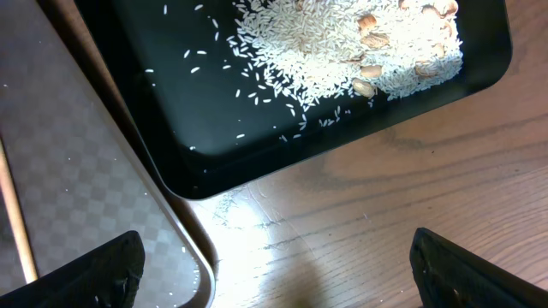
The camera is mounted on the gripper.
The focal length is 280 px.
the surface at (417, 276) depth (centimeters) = 9
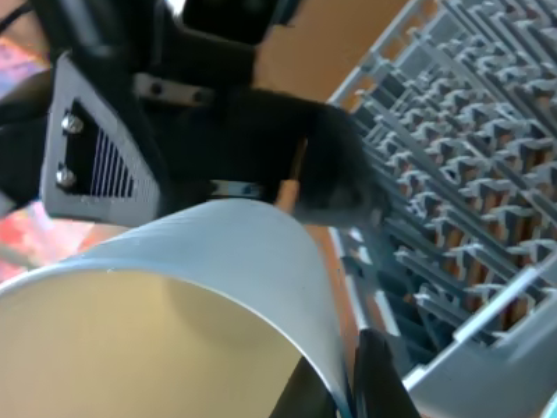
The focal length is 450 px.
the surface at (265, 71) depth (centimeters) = 84
